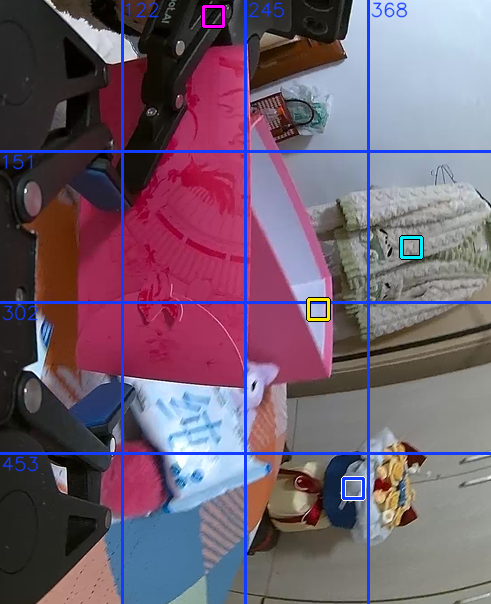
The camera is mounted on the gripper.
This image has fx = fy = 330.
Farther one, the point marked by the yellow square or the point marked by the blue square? point marked by the blue square
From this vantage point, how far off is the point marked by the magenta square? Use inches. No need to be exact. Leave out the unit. 5
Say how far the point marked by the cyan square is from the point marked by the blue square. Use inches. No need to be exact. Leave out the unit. 32
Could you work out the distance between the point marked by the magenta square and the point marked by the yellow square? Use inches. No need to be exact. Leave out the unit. 17
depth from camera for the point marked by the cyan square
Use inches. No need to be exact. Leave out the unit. 42
